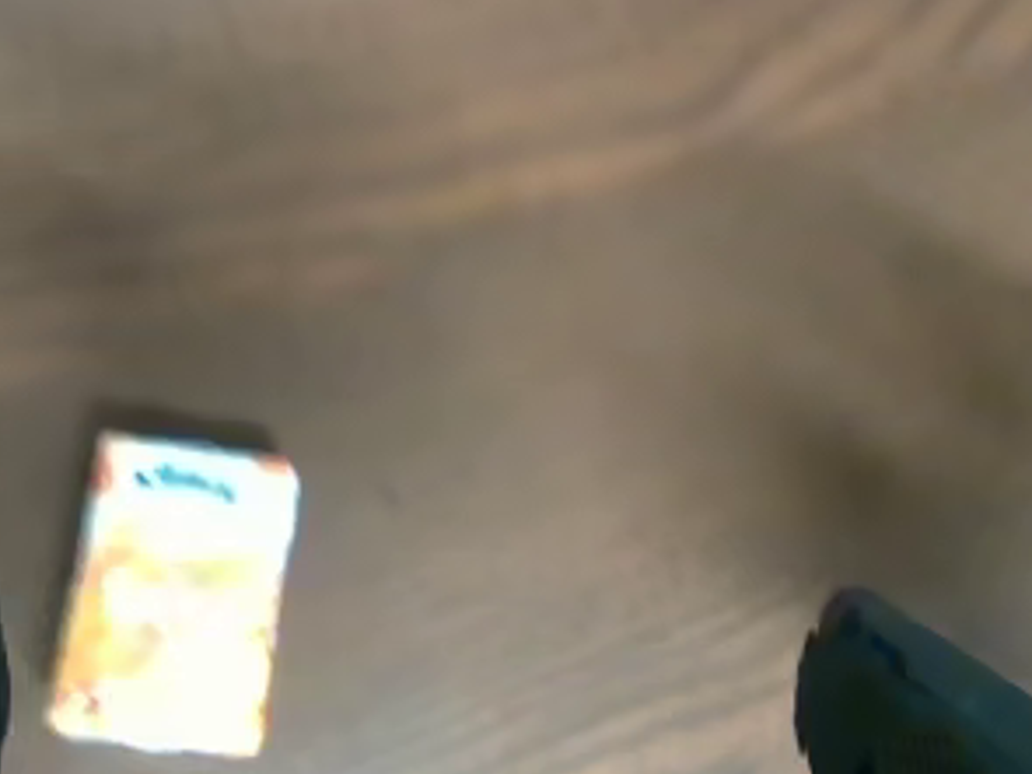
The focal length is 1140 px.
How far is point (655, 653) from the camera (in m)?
0.33
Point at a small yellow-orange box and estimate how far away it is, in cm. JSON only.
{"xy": [176, 590], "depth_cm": 28.6}
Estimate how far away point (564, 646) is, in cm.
32.9
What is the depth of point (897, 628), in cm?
8.2
